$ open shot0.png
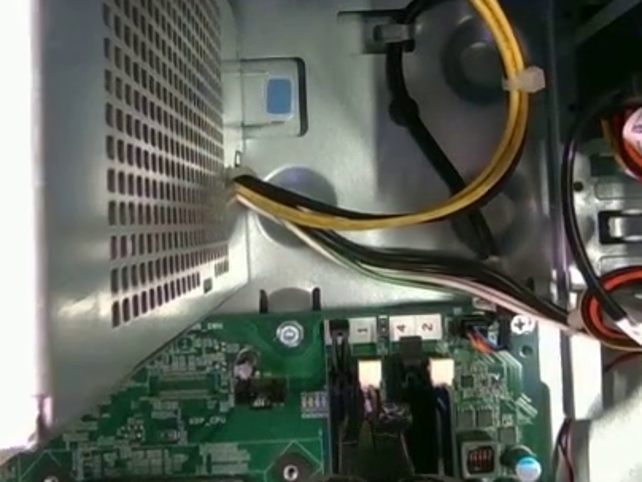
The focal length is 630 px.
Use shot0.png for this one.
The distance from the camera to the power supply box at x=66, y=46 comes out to 65mm.
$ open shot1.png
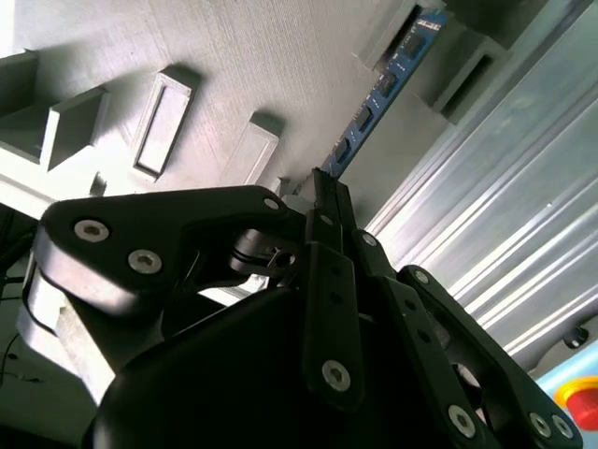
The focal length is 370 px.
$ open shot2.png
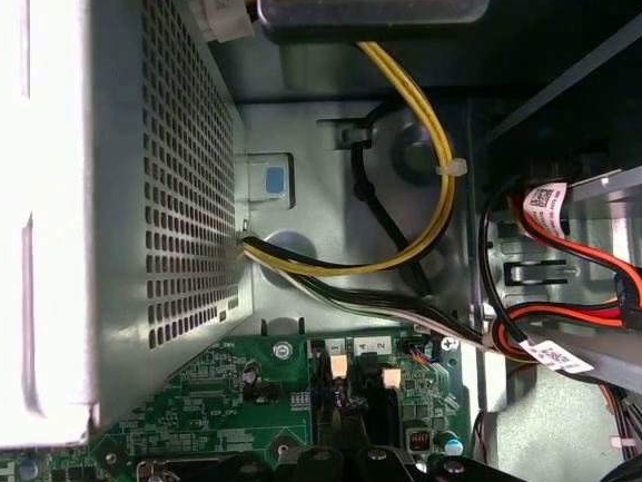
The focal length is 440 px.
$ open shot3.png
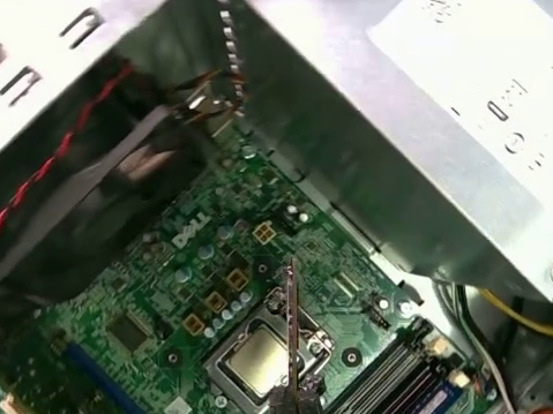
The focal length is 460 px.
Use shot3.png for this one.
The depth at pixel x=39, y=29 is 120mm.
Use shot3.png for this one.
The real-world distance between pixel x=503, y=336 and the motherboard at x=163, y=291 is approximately 213mm.
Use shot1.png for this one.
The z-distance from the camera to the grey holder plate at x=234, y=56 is 176mm.
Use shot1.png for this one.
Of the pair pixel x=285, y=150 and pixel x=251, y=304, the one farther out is pixel x=285, y=150.
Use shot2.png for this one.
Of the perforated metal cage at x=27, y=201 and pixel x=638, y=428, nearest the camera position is the perforated metal cage at x=27, y=201.
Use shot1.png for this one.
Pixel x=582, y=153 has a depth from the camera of 202mm.
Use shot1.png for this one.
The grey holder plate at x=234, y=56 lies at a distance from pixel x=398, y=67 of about 77mm.
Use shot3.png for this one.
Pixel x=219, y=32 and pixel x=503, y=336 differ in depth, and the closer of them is pixel x=219, y=32.
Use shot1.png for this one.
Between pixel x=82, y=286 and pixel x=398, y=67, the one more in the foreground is pixel x=82, y=286.
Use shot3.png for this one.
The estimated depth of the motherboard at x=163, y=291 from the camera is 270mm.
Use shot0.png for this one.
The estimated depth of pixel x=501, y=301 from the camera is 192mm.
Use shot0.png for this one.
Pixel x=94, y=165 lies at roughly 73mm from the camera.
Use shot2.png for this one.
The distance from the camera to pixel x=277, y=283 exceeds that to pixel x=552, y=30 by 58mm.
